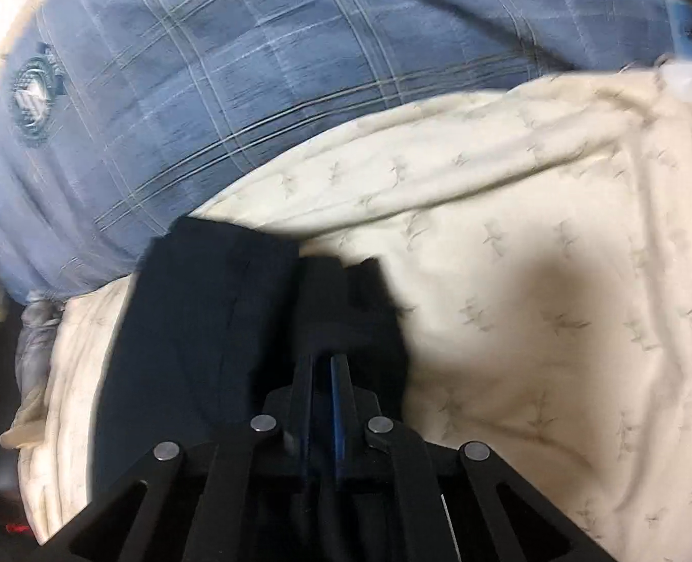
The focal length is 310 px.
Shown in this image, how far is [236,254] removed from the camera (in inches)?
6.73

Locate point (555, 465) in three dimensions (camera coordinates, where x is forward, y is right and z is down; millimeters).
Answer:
(107, 106, 89)

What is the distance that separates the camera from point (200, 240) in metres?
0.193

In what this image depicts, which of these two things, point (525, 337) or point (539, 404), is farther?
point (525, 337)

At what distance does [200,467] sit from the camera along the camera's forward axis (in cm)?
6.2

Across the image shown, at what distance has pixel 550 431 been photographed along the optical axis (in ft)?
0.383

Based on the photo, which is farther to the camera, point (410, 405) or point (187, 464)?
point (410, 405)

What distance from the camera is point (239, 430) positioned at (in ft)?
0.242

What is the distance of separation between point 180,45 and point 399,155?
0.836 ft

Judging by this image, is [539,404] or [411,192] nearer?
[539,404]

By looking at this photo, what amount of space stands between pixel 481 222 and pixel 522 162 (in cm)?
6.2

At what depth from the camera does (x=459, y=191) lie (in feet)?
0.673

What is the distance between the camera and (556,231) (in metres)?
0.164

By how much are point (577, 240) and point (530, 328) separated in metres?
0.068

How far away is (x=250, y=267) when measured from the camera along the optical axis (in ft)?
0.537

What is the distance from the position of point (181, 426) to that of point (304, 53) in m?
0.308

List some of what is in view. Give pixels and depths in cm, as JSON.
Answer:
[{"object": "garment", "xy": [202, 329], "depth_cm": 15.7}]

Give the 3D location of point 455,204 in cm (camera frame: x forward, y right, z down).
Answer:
(20.4, 7.7, -5.4)
